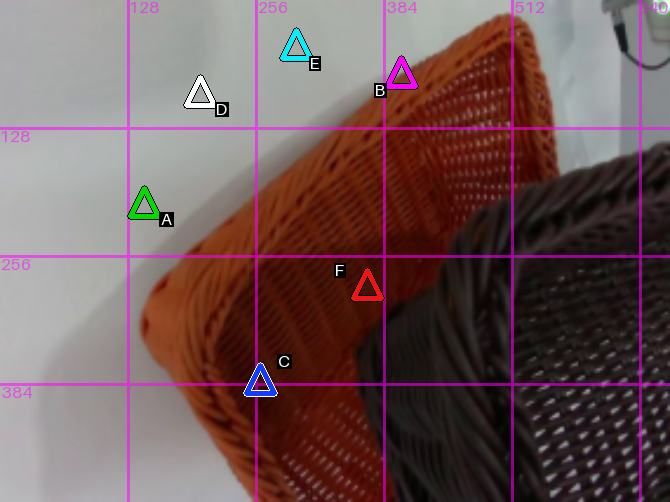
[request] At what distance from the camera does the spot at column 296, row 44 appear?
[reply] Roughly 35.9 cm.
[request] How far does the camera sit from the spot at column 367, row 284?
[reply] The spot at column 367, row 284 sits about 41.8 cm away.
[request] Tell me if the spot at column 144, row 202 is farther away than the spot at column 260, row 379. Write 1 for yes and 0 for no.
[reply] 0
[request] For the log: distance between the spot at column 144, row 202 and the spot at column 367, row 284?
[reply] 16.5 cm
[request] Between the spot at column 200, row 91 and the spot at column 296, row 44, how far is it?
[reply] That's roughly 7.0 cm.
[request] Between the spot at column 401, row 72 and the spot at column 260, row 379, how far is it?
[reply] Approximately 22.0 cm.
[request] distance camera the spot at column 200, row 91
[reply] Somewhere near 31.9 cm.
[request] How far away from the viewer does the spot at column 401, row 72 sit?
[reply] Roughly 42.4 cm.
